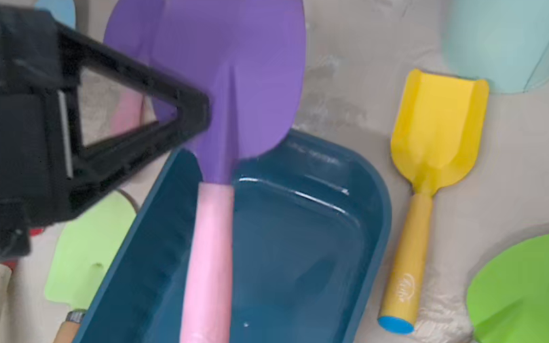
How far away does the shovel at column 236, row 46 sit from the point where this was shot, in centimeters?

23.3 cm

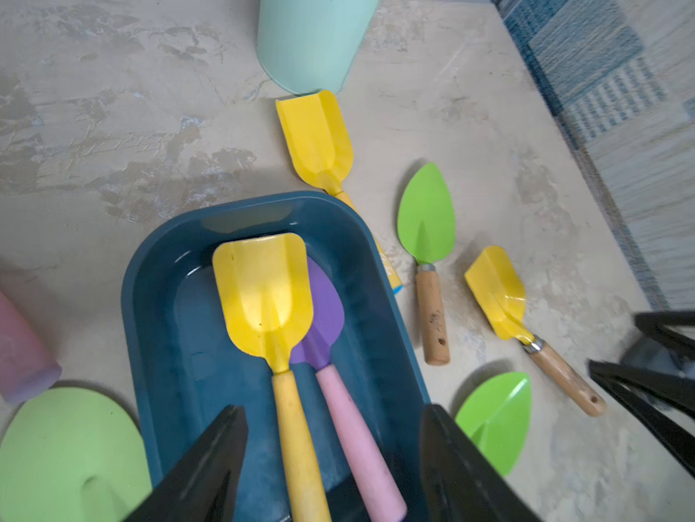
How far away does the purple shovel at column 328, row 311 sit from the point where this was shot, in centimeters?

24.7 cm

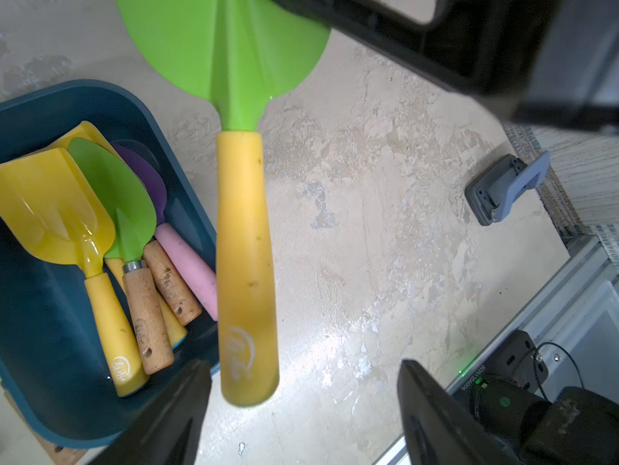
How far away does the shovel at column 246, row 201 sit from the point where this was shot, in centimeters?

9.6 cm

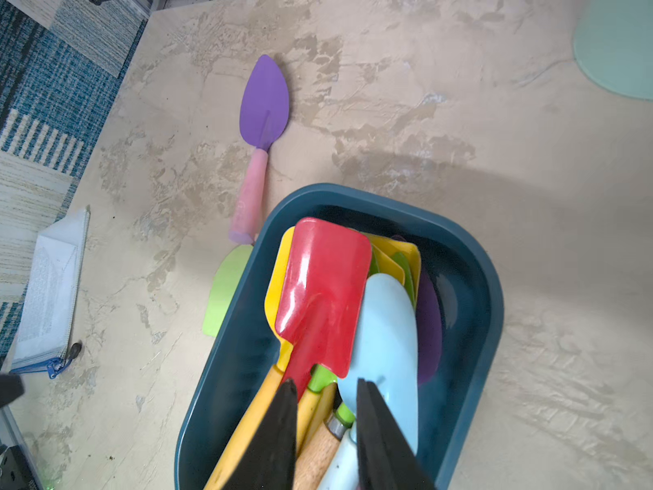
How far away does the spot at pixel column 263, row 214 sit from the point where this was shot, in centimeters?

30.5 cm

